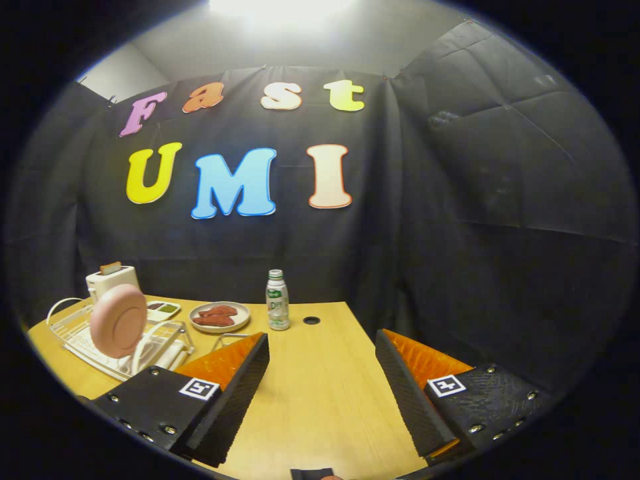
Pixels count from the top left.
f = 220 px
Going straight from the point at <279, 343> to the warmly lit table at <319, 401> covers ten inches.
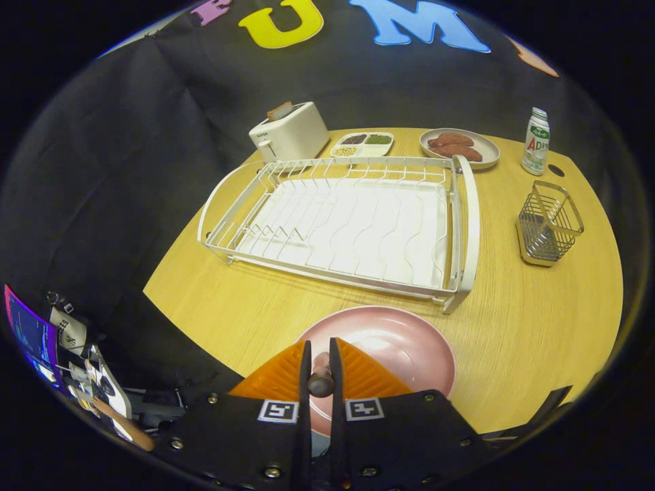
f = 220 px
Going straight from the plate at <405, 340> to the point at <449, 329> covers two inches.
